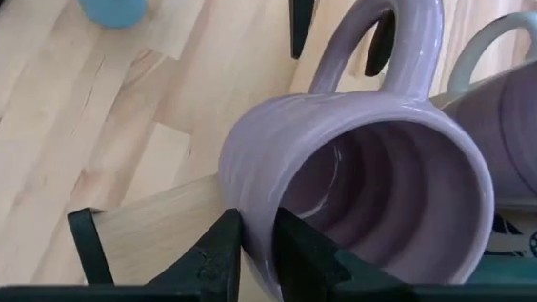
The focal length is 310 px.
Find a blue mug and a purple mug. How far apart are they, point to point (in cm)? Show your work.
Blue mug: pixel (114, 9), depth ≈ 31.3 cm
Purple mug: pixel (358, 158), depth ≈ 15.0 cm
Gap across the image ≈ 23.9 cm
Depth gap = 31.3 - 15.0 = 16.3 cm
Total distance = √(gap across the image² + depth gap²) = √(23.9² + 16.3²) = 28.9 cm
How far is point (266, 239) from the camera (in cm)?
9.4
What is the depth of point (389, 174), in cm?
13.7
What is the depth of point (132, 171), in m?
0.33
